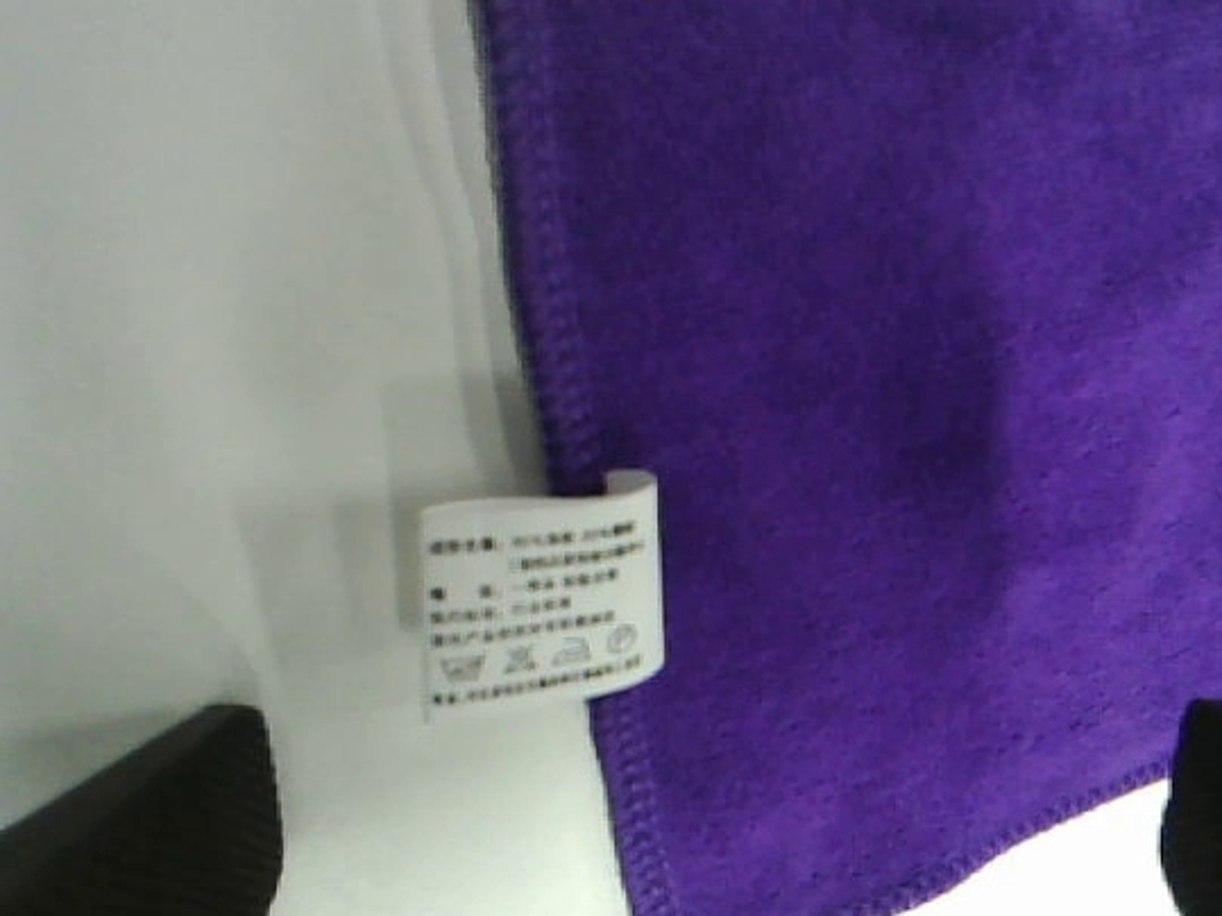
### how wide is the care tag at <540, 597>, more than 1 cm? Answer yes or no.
Yes.

